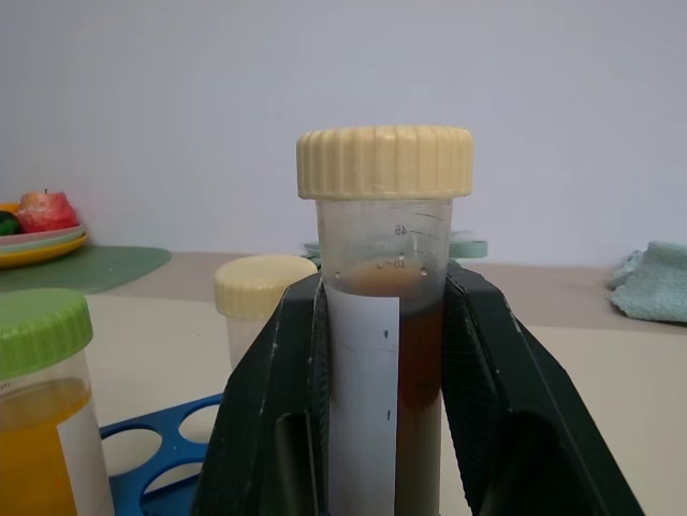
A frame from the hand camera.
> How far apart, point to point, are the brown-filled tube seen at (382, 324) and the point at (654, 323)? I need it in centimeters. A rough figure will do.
approximately 39 centimeters
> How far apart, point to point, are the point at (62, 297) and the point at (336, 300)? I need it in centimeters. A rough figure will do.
approximately 8 centimeters
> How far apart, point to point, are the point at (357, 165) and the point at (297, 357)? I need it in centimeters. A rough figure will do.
approximately 3 centimeters
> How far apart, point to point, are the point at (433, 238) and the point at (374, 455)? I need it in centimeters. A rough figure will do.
approximately 4 centimeters
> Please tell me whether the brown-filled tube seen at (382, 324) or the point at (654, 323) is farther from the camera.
the point at (654, 323)
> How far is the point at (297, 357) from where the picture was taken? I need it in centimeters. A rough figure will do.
approximately 6 centimeters
